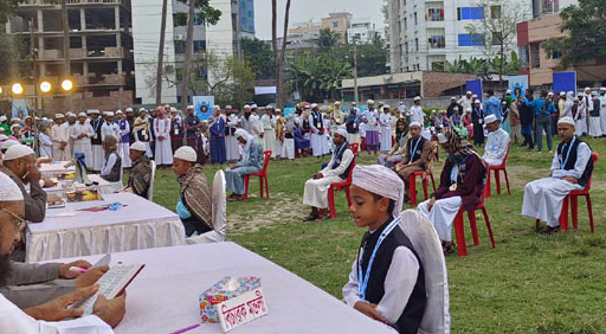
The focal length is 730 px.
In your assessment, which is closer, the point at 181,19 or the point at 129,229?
the point at 129,229

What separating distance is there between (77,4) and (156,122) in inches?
1231

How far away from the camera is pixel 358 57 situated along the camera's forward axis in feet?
225

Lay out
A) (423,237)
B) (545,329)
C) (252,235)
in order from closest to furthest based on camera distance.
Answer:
1. (423,237)
2. (545,329)
3. (252,235)

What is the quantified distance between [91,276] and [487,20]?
5366cm

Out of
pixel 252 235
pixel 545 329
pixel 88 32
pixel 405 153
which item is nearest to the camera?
pixel 545 329

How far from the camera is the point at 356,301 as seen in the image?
3.23 metres

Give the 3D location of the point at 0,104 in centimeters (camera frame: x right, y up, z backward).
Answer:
(-1698, 350, -4021)

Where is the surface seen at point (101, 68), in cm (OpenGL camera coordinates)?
(-1366, 669, -4887)

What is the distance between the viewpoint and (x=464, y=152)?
7547 mm

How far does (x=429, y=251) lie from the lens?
312 centimetres

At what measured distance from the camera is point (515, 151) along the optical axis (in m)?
19.1

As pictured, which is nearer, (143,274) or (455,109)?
(143,274)

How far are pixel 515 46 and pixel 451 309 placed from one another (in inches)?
2050

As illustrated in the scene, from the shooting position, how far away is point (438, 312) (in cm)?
311

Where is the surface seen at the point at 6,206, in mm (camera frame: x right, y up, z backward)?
(-945, -126, -2272)

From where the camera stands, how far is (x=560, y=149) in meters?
8.08

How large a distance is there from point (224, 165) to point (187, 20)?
10.5 m

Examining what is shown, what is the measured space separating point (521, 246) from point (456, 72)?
44.2 m

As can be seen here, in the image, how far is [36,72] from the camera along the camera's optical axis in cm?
1302

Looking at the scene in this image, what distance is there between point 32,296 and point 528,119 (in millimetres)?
17474

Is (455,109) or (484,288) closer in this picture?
(484,288)

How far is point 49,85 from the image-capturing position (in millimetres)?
11465
